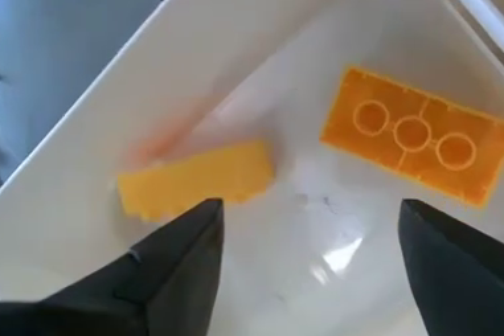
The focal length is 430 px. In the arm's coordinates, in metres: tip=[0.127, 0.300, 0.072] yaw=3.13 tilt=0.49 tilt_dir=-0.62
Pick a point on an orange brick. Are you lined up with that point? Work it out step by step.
Orange brick: pixel (420, 150)
Spot straight below the gripper: (381, 177)
Error right in the image ≈ 0.018 m
Error up in the image ≈ 0.014 m
Image right, in the arm's axes = (cos(yaw), sin(yaw)) = (cos(3.13), sin(3.13)) = (-1.000, 0.012)
Image up, in the arm's axes = (-sin(yaw), cos(yaw)) = (-0.012, -1.000)
Move = error right × image right + error up × image up = 0.018 × (-1.000, 0.012) + 0.014 × (-0.012, -1.000) = (-0.018, -0.014) m
Target = tip + move = (0.127, 0.300) + (-0.018, -0.014) = (0.109, 0.286) m
Length of the move = √((-0.018)² + (-0.014)²) = 0.023 m
Lined up (within 0.02 m)? 0.023 ≥ 0.02, so no
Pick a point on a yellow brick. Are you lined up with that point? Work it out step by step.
Yellow brick: pixel (196, 180)
Spot straight below the gripper: (381, 177)
Error right in the image ≈ -0.072 m
Error up in the image ≈ -0.001 m
Image right, in the arm's axes = (cos(yaw), sin(yaw)) = (cos(3.13), sin(3.13)) = (-1.000, 0.012)
Image up, in the arm's axes = (-sin(yaw), cos(yaw)) = (-0.012, -1.000)
Move = error right × image right + error up × image up = -0.072 × (-1.000, 0.012) + (-0.001) × (-0.012, -1.000) = (0.072, 0.000) m
Target = tip + move = (0.127, 0.300) + (0.072, 0.000) = (0.199, 0.300) m
Length of the move = √(0.072² + 0.000²) = 0.072 m
Lined up (within 0.02 m)? 0.072 ≥ 0.02, so no
